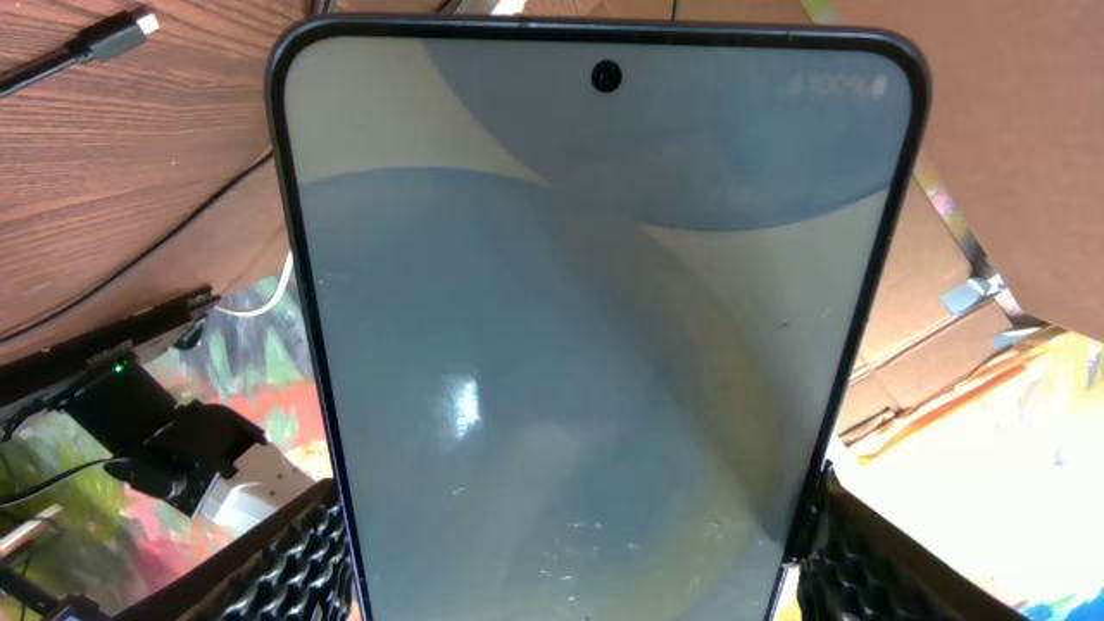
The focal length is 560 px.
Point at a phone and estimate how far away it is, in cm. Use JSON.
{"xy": [592, 197], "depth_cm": 6.8}
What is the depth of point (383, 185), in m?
0.068
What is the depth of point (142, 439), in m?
0.457
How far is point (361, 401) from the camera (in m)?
0.080
